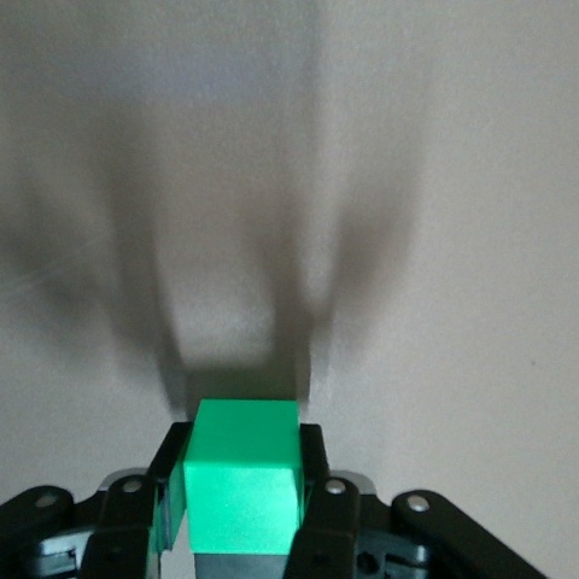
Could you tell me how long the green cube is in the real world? Around 4.7 cm.
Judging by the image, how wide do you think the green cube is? Around 3.3 cm.
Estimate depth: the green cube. Around 13.1 cm.
